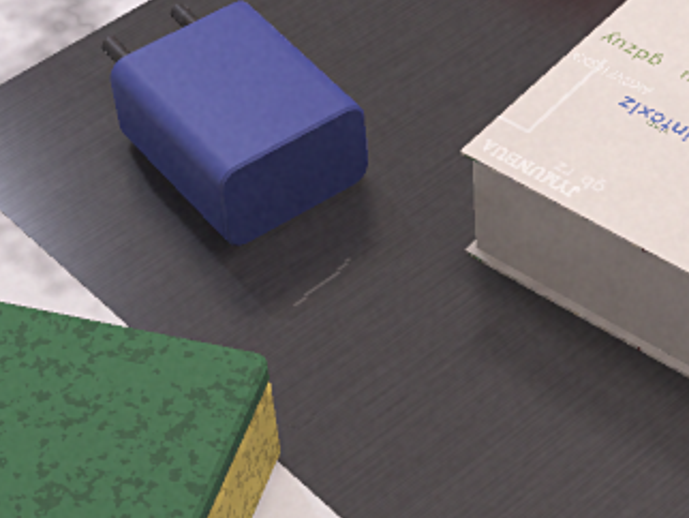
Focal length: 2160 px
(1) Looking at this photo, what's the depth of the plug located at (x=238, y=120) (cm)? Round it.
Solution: 48
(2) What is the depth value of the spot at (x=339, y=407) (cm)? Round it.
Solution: 45
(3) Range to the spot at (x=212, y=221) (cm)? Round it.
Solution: 48
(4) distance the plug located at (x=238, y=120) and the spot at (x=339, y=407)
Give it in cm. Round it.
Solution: 7
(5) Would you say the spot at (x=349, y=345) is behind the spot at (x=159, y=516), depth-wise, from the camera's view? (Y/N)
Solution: Y
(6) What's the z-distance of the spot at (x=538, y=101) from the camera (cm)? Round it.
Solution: 46
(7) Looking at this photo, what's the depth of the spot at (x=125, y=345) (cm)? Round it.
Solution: 43
